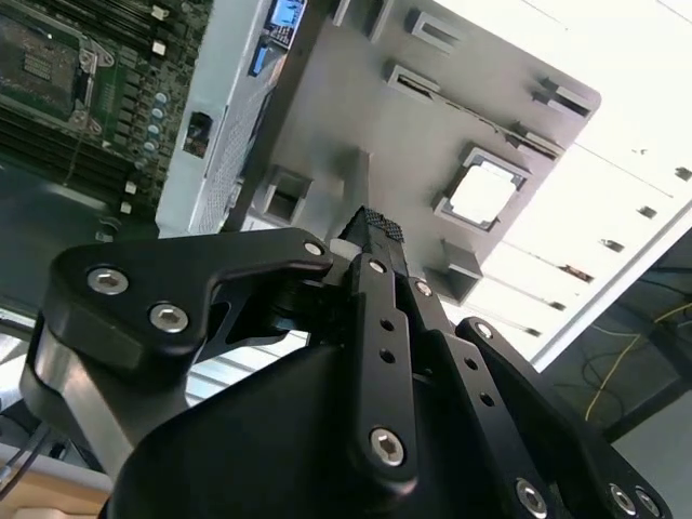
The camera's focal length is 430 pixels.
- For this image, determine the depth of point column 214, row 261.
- approx. 9.3 centimetres
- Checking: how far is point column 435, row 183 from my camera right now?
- approx. 36.3 centimetres
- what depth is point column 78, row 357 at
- approx. 7.0 centimetres
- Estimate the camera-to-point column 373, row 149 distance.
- approx. 35.1 centimetres
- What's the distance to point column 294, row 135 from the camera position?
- approx. 34.6 centimetres
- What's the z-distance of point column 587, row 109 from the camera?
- approx. 30.5 centimetres
